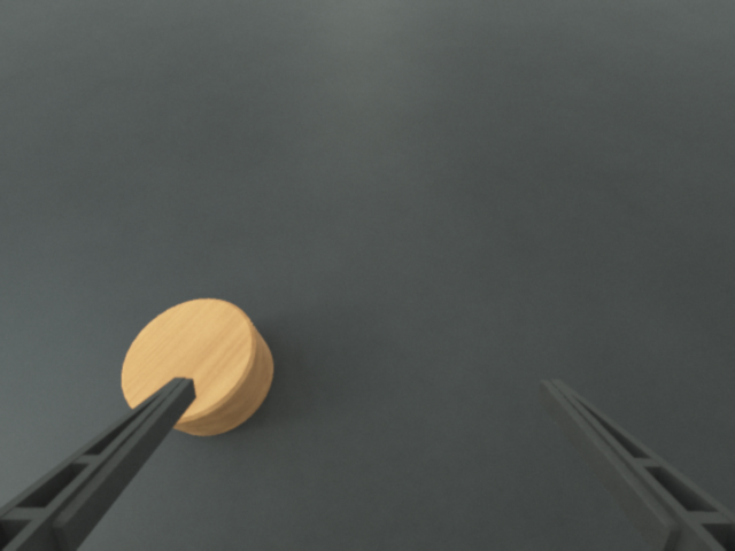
The camera sees the cylinder located at 204,356 at a depth of 5 inches.
The distance between the lens and the point at 512,101 is 10 inches.
The distance separating the point at 310,363 and the point at 275,270 is roughly 2 inches.
Measured from the camera, the farther of the point at 534,114 and the point at 449,239 is the point at 534,114.
Looking at the point at 496,99 and the point at 275,270, the camera sits closer to the point at 275,270.
The distance from the camera to the point at 310,363 is 6 inches.
